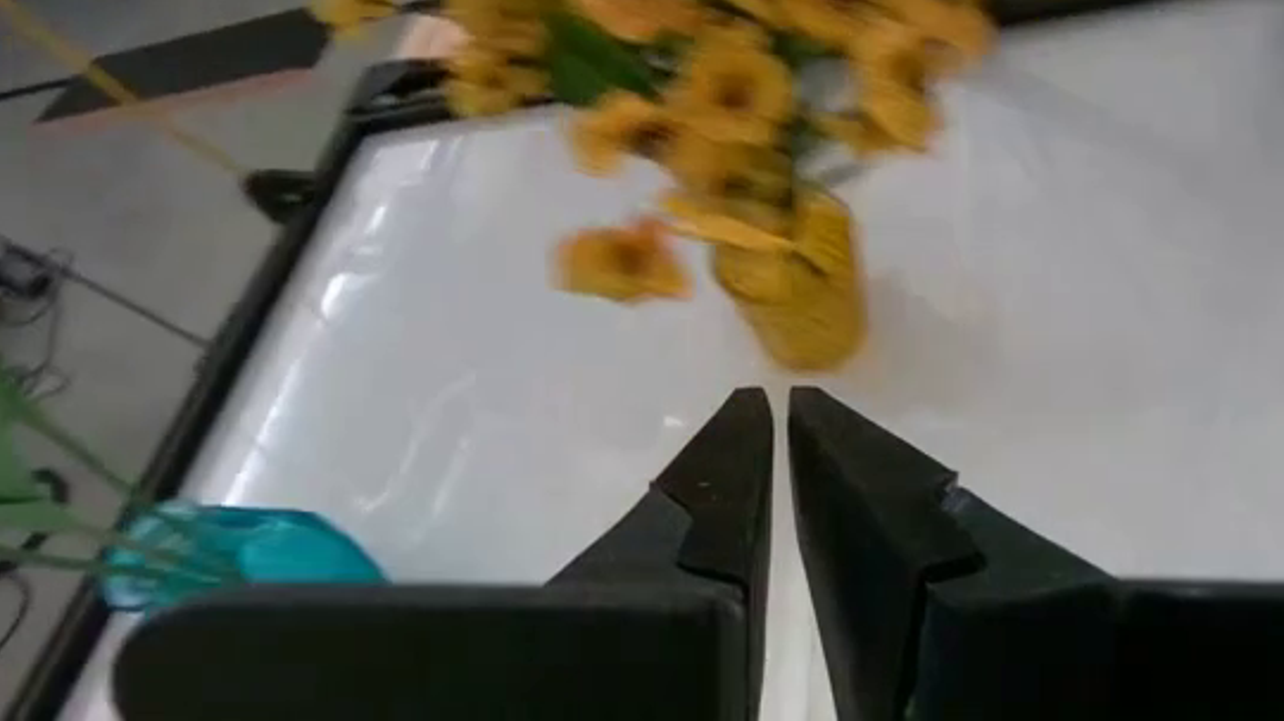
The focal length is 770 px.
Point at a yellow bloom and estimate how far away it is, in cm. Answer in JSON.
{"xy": [619, 267], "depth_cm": 19.1}
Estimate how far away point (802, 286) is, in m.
0.36
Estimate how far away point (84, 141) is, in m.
3.12
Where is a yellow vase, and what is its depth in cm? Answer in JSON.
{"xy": [795, 291], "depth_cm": 35.8}
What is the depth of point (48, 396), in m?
2.21
